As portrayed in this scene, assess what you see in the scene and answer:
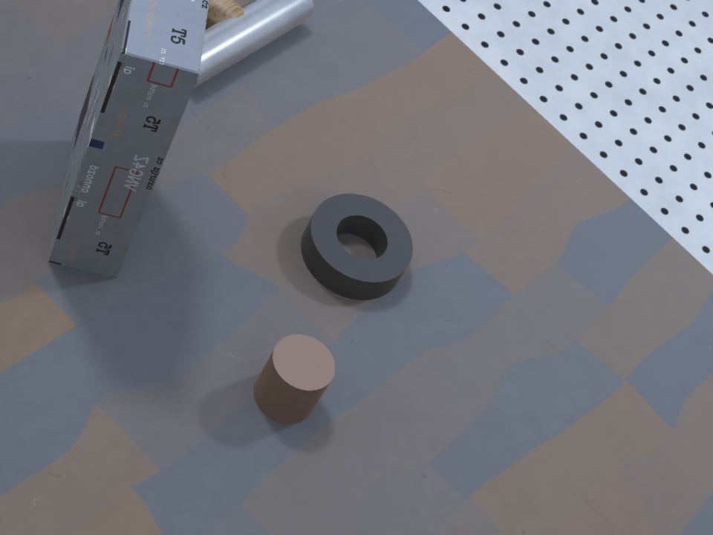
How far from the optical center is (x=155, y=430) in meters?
0.941

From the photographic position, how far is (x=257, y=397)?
96.9 cm

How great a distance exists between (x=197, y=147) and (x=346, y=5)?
17.8 centimetres

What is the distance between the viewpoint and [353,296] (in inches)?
40.70

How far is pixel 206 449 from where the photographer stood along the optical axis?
94.4 cm

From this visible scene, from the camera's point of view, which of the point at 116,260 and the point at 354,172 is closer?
the point at 116,260

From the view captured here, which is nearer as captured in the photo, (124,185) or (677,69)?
(124,185)

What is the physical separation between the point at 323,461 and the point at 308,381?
4.9 centimetres

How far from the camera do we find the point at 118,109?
876 mm

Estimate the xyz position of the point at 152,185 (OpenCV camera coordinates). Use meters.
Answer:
(-0.107, -0.043, 0.921)

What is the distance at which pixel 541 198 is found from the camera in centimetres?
113.6

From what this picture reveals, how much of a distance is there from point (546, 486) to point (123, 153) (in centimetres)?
31.0

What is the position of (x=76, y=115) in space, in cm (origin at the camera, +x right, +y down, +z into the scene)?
(-16.6, -9.0, 104.6)

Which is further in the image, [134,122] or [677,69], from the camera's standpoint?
[677,69]

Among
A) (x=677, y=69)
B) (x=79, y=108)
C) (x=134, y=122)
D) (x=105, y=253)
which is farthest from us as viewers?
(x=677, y=69)

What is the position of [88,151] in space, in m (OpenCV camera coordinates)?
(-0.138, -0.059, 0.903)

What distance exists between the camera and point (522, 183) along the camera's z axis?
44.80 inches

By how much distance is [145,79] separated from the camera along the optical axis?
0.857m

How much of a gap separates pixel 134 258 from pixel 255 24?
190mm

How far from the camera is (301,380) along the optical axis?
37.23 inches

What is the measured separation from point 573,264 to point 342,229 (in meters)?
0.156

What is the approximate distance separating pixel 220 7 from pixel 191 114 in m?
0.076

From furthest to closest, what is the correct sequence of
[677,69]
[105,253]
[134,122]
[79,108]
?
[677,69] → [79,108] → [105,253] → [134,122]
